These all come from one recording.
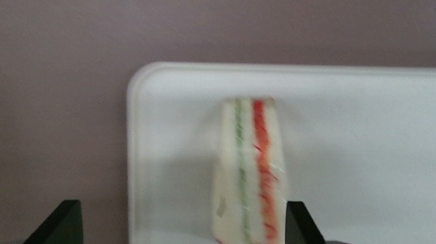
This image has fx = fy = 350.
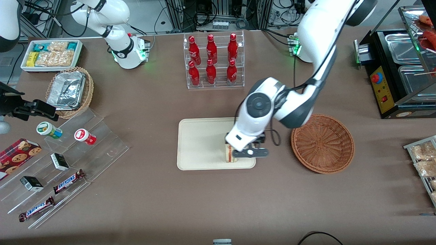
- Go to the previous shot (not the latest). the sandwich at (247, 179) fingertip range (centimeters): 14.2
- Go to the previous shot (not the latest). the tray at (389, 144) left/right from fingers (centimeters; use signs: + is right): 19.7
